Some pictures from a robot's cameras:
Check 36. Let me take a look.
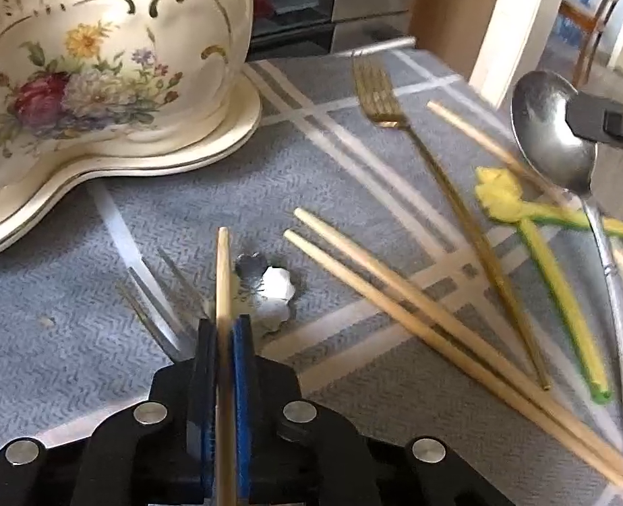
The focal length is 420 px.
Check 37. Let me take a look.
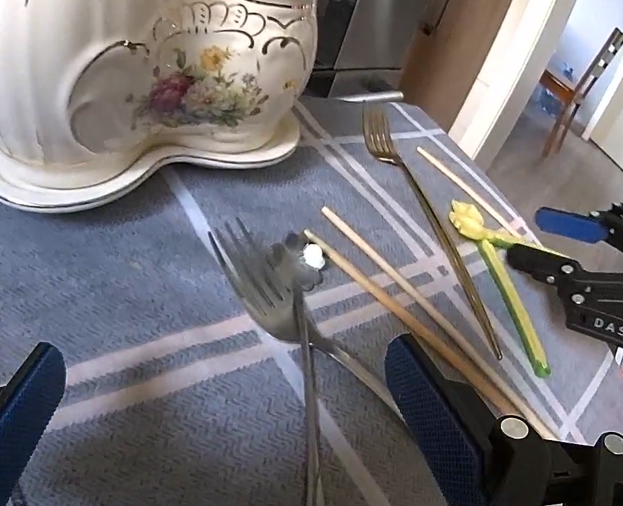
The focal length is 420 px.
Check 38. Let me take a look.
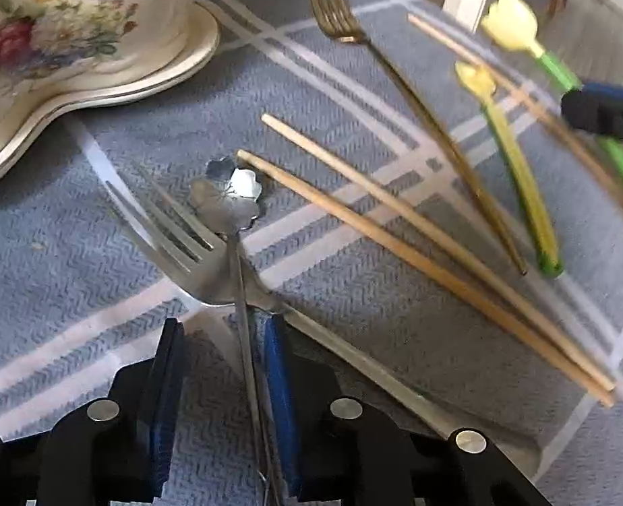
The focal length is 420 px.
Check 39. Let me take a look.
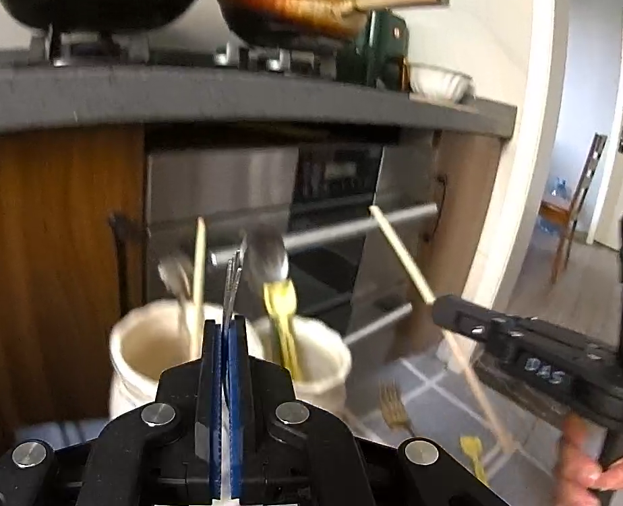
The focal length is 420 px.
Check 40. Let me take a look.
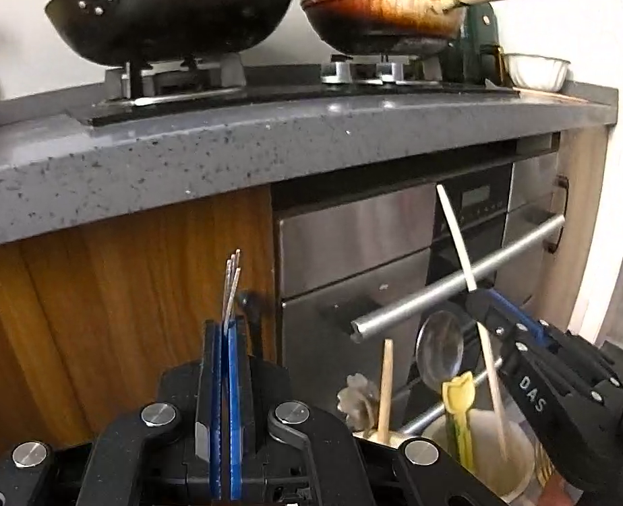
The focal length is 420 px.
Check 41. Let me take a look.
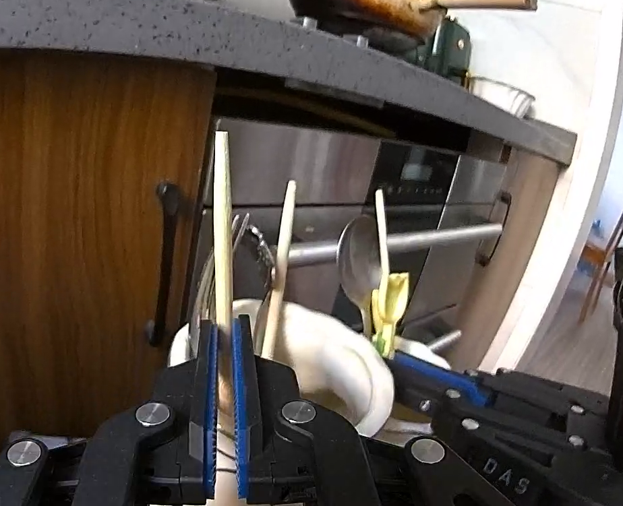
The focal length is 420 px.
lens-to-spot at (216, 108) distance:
0.319 meters.
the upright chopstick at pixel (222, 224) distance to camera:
0.145 meters.
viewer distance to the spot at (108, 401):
0.348 meters.
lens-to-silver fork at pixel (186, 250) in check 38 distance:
0.139 meters.
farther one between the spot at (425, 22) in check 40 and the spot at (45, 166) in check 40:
The spot at (425, 22) in check 40.
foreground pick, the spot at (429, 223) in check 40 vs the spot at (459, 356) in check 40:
The spot at (459, 356) in check 40.
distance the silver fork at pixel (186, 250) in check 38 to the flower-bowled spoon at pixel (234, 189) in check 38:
0.028 meters.
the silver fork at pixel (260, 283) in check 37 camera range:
0.185 meters.
